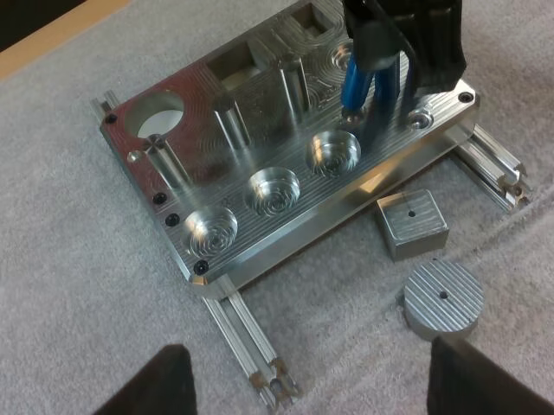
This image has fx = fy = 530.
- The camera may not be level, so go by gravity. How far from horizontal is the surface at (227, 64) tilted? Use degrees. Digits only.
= 82
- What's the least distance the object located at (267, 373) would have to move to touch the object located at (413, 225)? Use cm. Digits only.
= 10.5
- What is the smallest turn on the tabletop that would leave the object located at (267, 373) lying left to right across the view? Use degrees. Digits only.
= 59
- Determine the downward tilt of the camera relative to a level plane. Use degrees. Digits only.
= 58
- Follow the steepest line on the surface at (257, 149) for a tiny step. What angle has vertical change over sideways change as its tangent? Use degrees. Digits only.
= 2
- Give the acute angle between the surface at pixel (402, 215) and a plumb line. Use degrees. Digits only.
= 88
